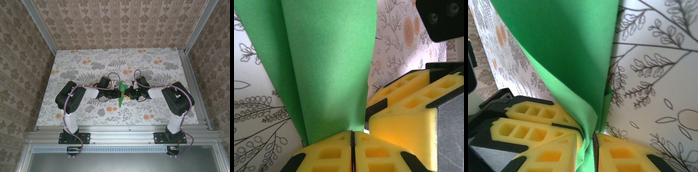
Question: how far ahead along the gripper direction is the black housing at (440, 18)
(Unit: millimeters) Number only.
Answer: 54

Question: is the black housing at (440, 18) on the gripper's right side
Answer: yes

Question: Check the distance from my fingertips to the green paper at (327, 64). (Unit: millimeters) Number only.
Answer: 54

